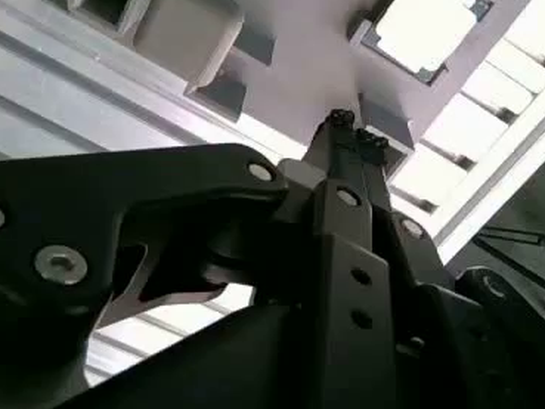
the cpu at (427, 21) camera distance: 306 mm
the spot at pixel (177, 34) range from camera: 192 mm
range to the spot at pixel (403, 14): 305 mm
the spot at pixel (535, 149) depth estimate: 367 mm
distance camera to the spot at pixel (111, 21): 297 mm
